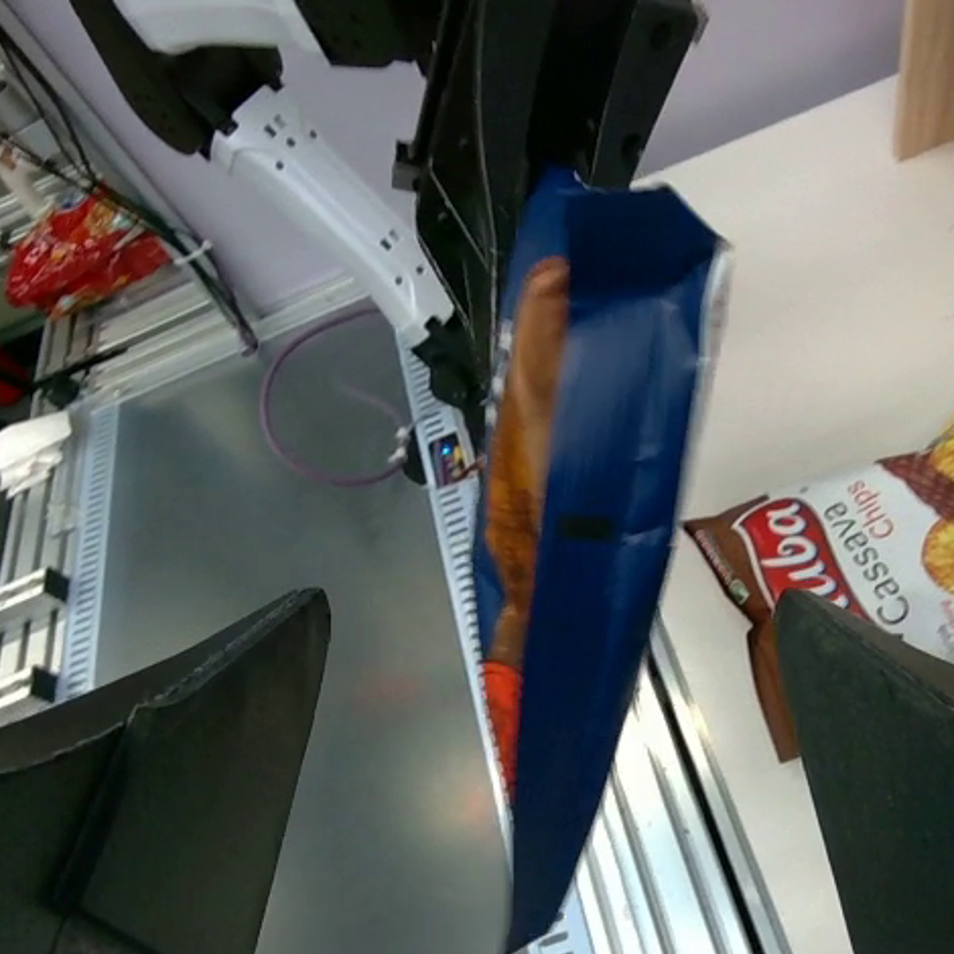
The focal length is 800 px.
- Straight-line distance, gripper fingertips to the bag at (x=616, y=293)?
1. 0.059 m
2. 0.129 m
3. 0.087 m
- 1
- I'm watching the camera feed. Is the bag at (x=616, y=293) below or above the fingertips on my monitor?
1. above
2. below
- 1
